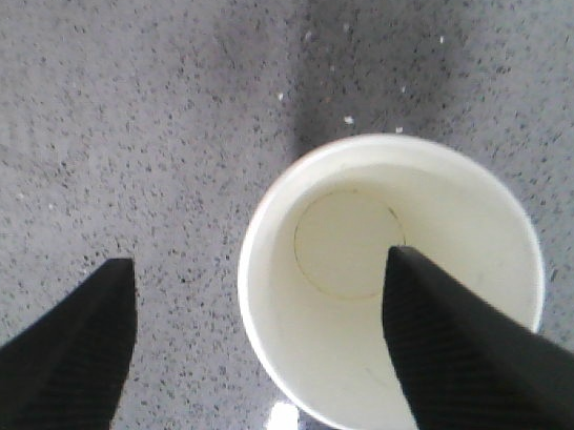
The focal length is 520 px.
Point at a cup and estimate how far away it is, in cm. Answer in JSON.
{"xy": [333, 301], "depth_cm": 26.7}
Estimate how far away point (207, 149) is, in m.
0.295
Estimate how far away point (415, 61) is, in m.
0.288
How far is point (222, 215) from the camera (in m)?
0.291
